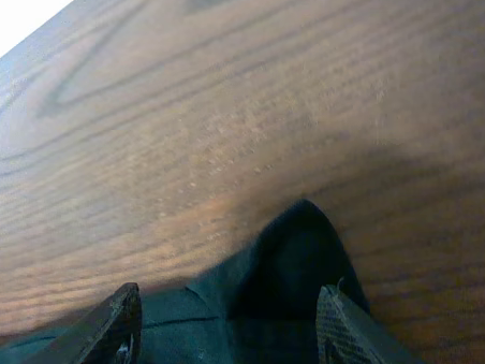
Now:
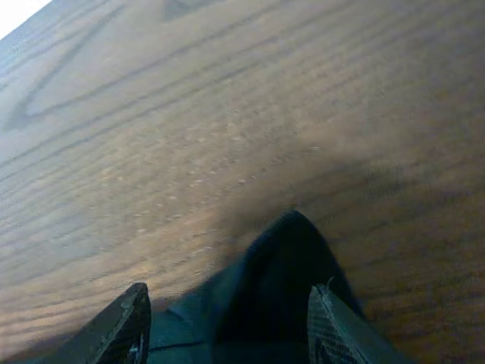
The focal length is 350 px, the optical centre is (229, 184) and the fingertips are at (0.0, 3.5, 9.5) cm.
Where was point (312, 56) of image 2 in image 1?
[330, 51]
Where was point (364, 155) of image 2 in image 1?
[377, 148]
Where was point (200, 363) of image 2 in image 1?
[214, 336]
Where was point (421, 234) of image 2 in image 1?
[427, 225]
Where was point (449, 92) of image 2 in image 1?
[461, 90]
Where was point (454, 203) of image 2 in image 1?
[461, 196]
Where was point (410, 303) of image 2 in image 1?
[411, 289]
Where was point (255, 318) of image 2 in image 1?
[266, 297]
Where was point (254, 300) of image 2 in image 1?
[265, 281]
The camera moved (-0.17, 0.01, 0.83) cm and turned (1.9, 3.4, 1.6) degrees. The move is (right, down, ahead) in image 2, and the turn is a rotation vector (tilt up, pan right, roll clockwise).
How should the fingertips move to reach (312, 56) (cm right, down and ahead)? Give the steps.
In image 1: (330, 51)
Lens distortion: small
With the camera's turn undone = (330, 51) rotated by (-1.9, -3.4, -1.6) degrees = (303, 64)
Shift in x = 303 - 312 = -9 px, too small to triangulate
Estimated depth: about 13.6 cm
Right of the camera = (x - centre x) * depth / focal length = (312 - 229) * 13.6 / 350 = 3.2 cm
Down from the camera = (y - centre y) * depth / focal length = (56 - 184) * 13.6 / 350 = -5.0 cm
Offset = (right, down, depth) - fingertips = (3.2, -5.0, 13.6) - (0.0, 3.5, 9.5) = (3.2, -8.5, 4.1) cm
Between the fingers? no
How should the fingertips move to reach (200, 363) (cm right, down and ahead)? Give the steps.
In image 1: (214, 336)
Lens distortion: small
With the camera's turn undone = (214, 336) rotated by (-1.9, -3.4, -1.6) degrees = (197, 351)
Shift in y = 351 - 363 = -12 px
Pixels from centre = 351 - 184 = 167 px
Depth = (focal length * move down - pixels from centre * move ahead) / shift = (350 * 0.01 - 167 * 0.83) / (-12) = (3.5 - 138.61) / (-12) = -135.11 / (-12) = 11.3 cm
Right of the camera = (x - centre x) * depth / focal length = (200 - 229) * 11.3 / 350 = -0.9 cm
Down from the camera = (y - centre y) * depth / focal length = (363 - 184) * 11.3 / 350 = 5.8 cm
Offset = (right, down, depth) - fingertips = (-0.9, 5.8, 11.3) - (0.0, 3.5, 9.5) = (-0.9, 2.3, 1.8) cm
Between the fingers? no
